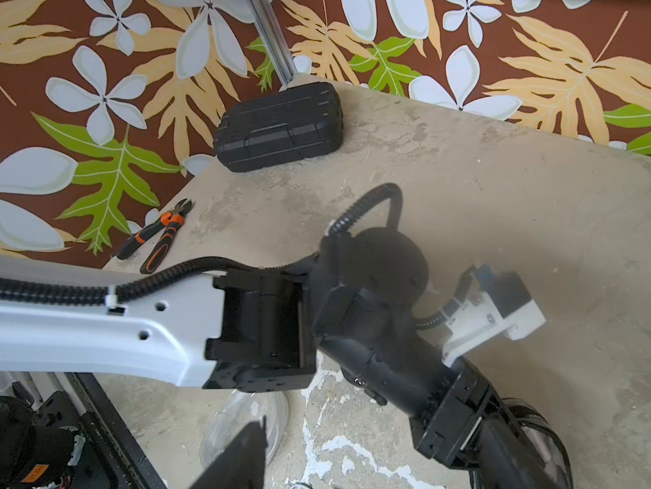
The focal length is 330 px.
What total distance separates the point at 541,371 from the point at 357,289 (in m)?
0.282

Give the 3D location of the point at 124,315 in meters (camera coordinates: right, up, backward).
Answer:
(-0.114, -0.039, -0.207)

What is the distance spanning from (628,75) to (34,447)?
34.39 inches

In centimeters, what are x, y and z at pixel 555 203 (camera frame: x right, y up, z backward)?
(33.2, 5.6, -43.3)

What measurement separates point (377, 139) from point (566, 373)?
1.538ft

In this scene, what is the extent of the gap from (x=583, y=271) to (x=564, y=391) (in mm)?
145

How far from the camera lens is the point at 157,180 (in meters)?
0.767

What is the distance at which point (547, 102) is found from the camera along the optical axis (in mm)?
488

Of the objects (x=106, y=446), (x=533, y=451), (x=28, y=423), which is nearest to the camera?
(x=533, y=451)

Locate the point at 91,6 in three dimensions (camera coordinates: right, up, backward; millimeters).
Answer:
(-369, 356, -595)

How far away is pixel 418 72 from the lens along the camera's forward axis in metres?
0.621

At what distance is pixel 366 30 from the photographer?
2.094 feet

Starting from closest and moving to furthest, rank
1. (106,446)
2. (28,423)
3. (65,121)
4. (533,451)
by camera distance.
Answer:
(533,451), (28,423), (106,446), (65,121)

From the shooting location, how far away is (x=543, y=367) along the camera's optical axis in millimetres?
338

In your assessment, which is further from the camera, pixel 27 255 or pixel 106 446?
pixel 27 255

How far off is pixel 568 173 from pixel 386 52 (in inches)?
15.69

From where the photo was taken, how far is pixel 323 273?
0.722ft

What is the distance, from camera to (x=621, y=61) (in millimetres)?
387

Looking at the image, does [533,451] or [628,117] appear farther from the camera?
[628,117]

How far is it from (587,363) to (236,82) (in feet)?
2.763

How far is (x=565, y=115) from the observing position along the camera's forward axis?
48.2 cm

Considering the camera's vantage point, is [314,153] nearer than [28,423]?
No

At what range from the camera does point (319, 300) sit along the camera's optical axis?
22.3 cm
